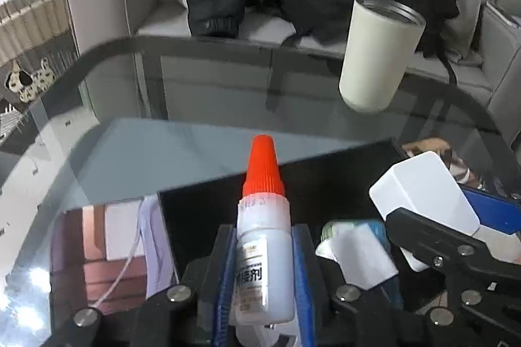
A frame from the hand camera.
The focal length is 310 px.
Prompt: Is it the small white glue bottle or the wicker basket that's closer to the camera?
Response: the small white glue bottle

